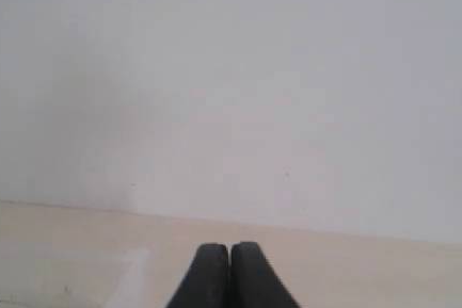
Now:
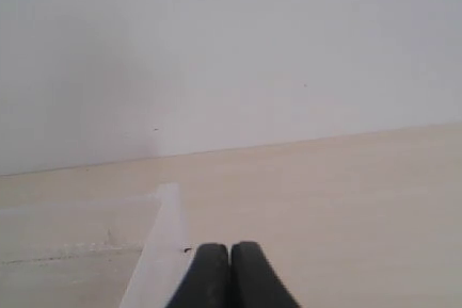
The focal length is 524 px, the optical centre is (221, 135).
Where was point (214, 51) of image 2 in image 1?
[209, 124]
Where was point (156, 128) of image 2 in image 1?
[134, 184]
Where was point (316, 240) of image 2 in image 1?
out of view
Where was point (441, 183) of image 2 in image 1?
[402, 302]
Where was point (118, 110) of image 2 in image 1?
[101, 159]
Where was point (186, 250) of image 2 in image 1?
out of view
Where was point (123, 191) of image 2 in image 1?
[87, 242]
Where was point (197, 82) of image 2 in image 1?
[185, 149]
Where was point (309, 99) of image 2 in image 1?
[289, 189]
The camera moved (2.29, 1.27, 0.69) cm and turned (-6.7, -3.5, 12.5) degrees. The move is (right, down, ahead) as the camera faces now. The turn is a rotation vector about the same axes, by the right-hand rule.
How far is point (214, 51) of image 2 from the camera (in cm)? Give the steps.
In image 1: (209, 124)
Lens distortion: small
Corrected for the turn = (209, 124) rotated by (6.7, 3.5, -12.5) degrees = (232, 62)
Parallax in x = 232 - 214 = 18 px
Pixels from centre = 232 - 221 = 11 px
Depth = (focal length * move right - pixels from centre * move ahead) / parallax = (524 * 2.29 - 11 * 0.69) / 18 = (1199.96 - 7.59) / 18 = 1192.37 / 18 = 66.2 cm
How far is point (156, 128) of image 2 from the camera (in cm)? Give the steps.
In image 1: (134, 184)
Lens distortion: small
Corrected for the turn = (134, 184) rotated by (6.7, 3.5, -12.5) degrees = (173, 137)
Parallax in x = 173 - 156 = 17 px
Pixels from centre = 173 - 221 = -48 px
Depth = (focal length * move right - pixels from centre * move ahead) / parallax = (524 * 2.29 - (-48) * 0.69) / 17 = (1199.96 - (-33.12)) / 17 = 1233.08 / 17 = 72.5 cm
